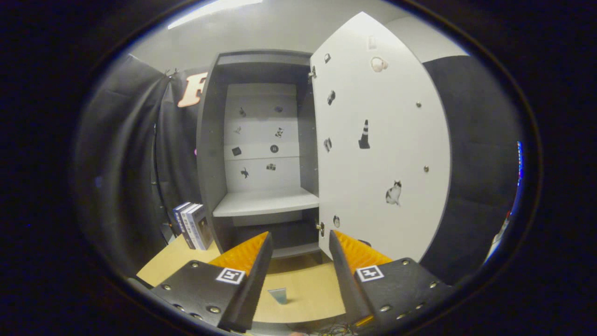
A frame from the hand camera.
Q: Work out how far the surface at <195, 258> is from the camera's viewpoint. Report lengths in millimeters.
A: 253 millimeters
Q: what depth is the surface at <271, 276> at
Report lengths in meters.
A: 0.237 meters
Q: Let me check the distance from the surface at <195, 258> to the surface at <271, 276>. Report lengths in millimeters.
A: 205 millimeters
